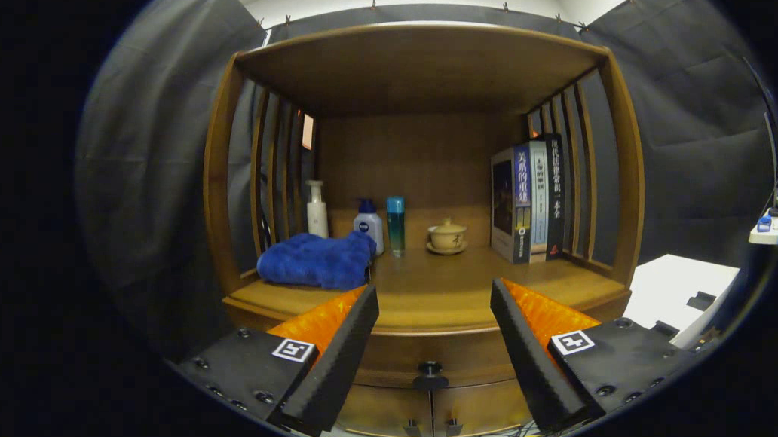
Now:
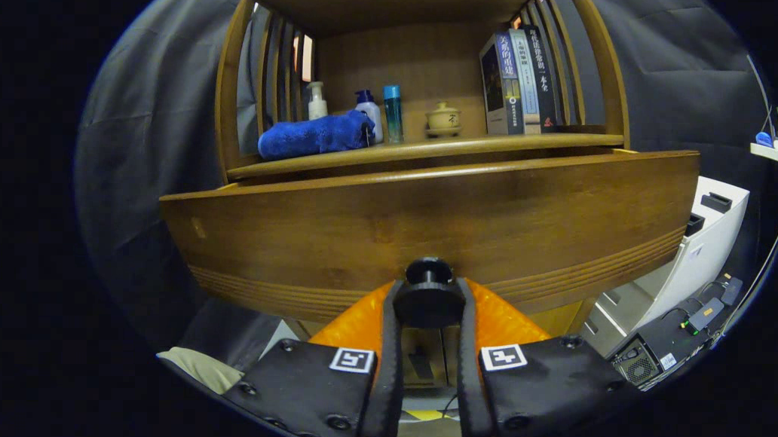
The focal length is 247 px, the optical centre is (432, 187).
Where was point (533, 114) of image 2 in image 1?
[540, 243]
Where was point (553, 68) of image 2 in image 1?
[570, 184]
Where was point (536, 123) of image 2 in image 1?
[542, 252]
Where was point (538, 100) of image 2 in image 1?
[548, 229]
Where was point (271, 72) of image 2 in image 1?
[265, 174]
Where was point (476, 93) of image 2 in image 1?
[483, 203]
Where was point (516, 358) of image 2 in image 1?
on the gripper
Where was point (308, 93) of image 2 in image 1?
[307, 191]
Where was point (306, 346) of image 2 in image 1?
on the gripper
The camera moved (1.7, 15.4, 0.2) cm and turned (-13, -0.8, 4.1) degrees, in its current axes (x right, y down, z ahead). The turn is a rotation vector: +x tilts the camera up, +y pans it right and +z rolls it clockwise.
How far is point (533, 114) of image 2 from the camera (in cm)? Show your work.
Same point in image 1: (540, 243)
Lens distortion: too large to triangulate
Depth ≈ 39.3 cm
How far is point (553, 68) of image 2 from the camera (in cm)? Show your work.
Same point in image 1: (570, 184)
Lens distortion: too large to triangulate
Depth ≈ 35.5 cm
